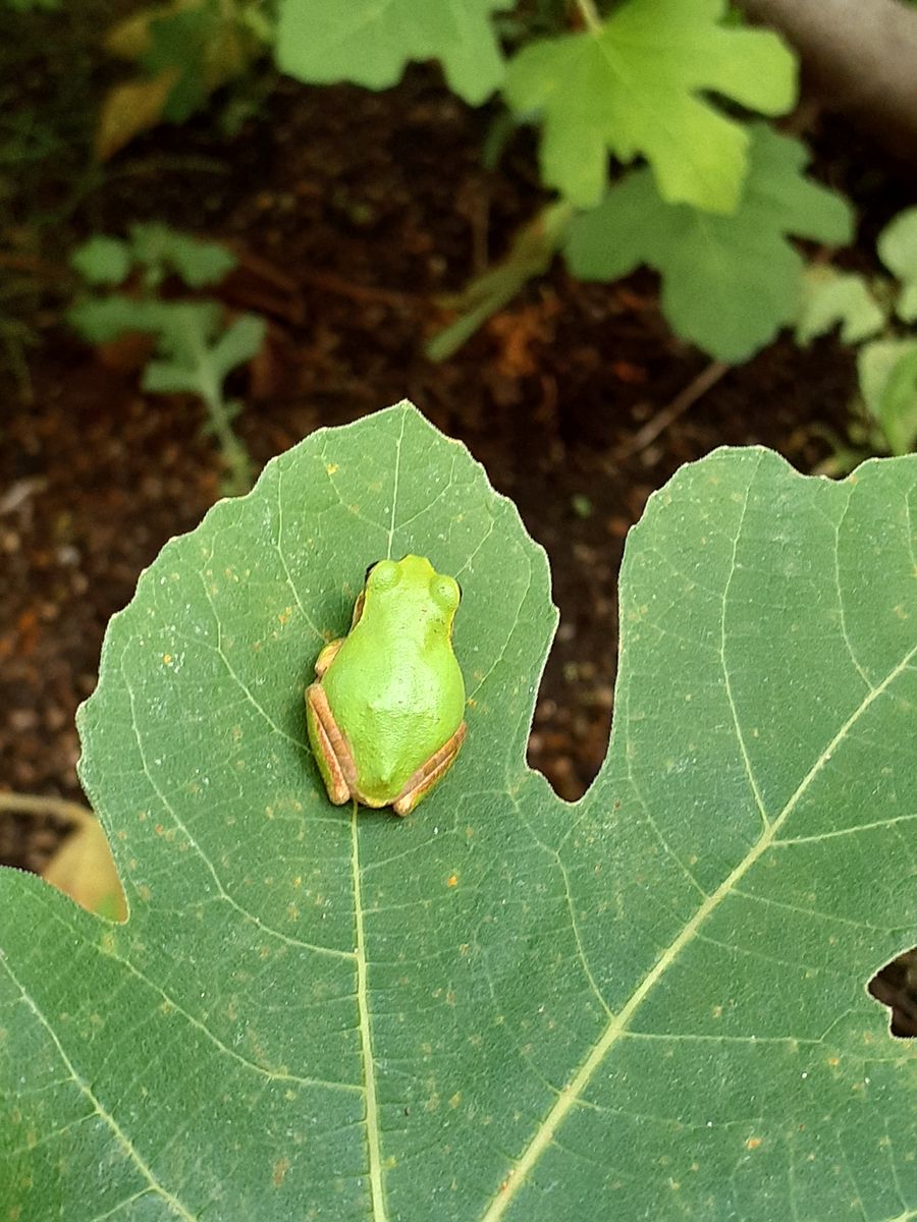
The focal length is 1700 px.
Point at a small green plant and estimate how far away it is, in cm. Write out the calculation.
Location: (172, 323)
Opposite edges: (114, 237), (251, 482)
Size in pixels = sqrt((251 - 114)**2 + (482 - 237)**2) = 281 px
Actual size ~ 7.6 cm
Distance from the camera = focal length * actual size / size in pixels = 1700 * 7.6 / 281 = 46.0 cm
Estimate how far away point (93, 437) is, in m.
0.479
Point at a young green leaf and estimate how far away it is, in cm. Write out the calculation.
Location: (717, 251)
Opposite edges: (571, 268), (850, 226)
Size in pixels = sqrt((850 - 571)**2 + (268 - 226)**2) = 282 px
Actual size ~ 6.7 cm
Distance from the camera = focal length * actual size / size in pixels = 1700 * 6.7 / 282 = 40.4 cm
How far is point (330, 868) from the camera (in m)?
0.258
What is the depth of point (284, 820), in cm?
25.8
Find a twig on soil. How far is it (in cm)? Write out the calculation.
Location: (673, 409)
Opposite edges: (615, 457), (725, 362)
Size in pixels = sqrt((725 - 615)**2 + (457 - 362)**2) = 145 px
Actual size ~ 4.0 cm
Distance from the camera = focal length * actual size / size in pixels = 1700 * 4.0 / 145 = 46.9 cm
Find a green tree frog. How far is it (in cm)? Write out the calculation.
Location: (389, 690)
Opposite edges: (369, 806), (416, 556)
Size in pixels = sqrt((416 - 369)**2 + (806 - 556)**2) = 254 px
Actual size ~ 3.9 cm
Distance from the camera = focal length * actual size / size in pixels = 1700 * 3.9 / 254 = 26.1 cm
